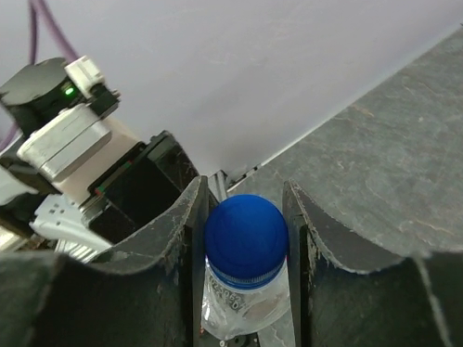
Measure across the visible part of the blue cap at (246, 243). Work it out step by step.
Actual size ≈ 3.1 cm
Opposite edges: (246, 195), (246, 288)
Size in pixels = 288 - 195 = 93 px
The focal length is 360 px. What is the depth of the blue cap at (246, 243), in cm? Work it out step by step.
Depth = focal length * actual size / size in pixels = 360 * 3.1 / 93 = 12.0 cm
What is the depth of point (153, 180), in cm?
25.4
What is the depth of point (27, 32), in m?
0.618
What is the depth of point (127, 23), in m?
0.642
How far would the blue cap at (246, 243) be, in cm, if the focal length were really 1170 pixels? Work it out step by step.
Depth = focal length * actual size / size in pixels = 1170 * 3.1 / 93 = 39.0 cm
